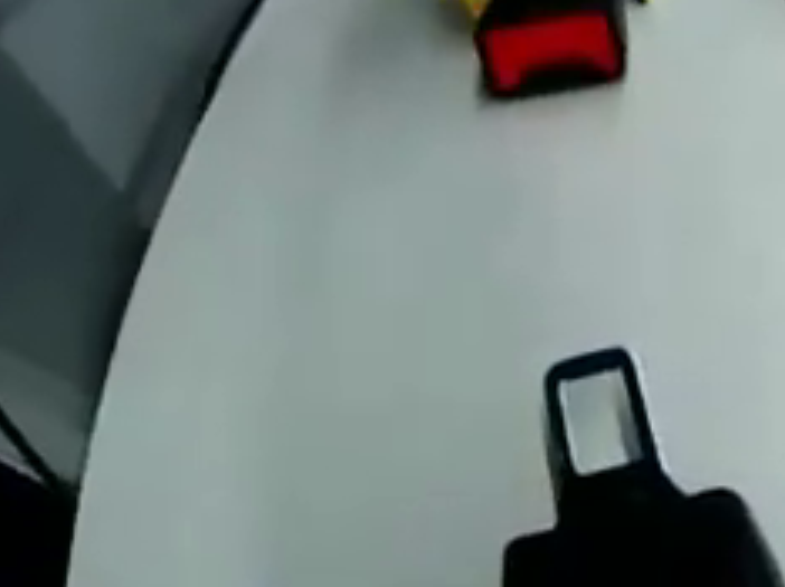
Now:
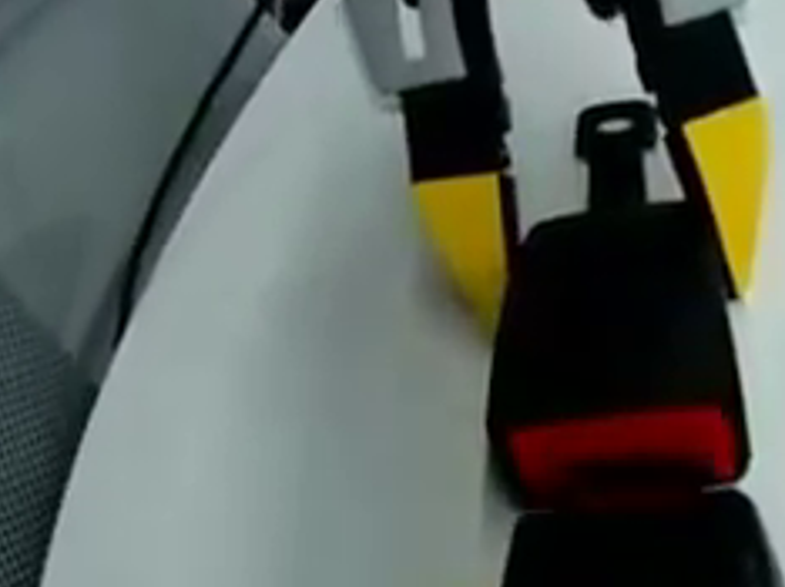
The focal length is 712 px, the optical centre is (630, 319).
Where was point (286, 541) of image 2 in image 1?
[351, 161]
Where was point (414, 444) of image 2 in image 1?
[437, 97]
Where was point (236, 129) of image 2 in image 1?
out of view
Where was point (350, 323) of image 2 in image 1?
[385, 59]
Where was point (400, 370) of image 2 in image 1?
[424, 70]
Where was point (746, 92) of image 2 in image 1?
out of view
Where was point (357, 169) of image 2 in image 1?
out of view
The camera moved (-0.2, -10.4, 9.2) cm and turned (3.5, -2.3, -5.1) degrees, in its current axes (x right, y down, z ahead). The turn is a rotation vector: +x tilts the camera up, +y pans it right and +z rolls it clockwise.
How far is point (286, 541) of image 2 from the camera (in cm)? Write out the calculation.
In image 1: (351, 161)
Lens distortion: too large to triangulate
Depth by eye ≈ 15.2 cm
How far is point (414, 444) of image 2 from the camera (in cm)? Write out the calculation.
In image 1: (437, 97)
Lens distortion: too large to triangulate
Depth by eye ≈ 16.6 cm
